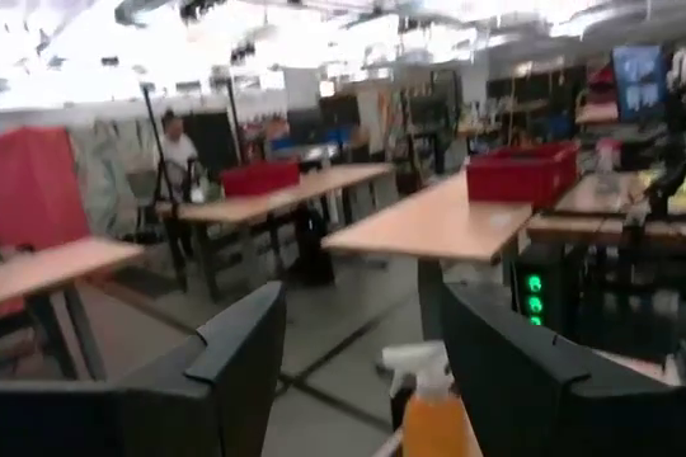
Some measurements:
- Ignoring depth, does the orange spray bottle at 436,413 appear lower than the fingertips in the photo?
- Yes.
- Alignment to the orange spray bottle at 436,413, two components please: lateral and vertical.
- 10.9 centimeters right, then 29.8 centimeters down.
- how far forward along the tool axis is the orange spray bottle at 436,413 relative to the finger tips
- 27.4 centimeters.
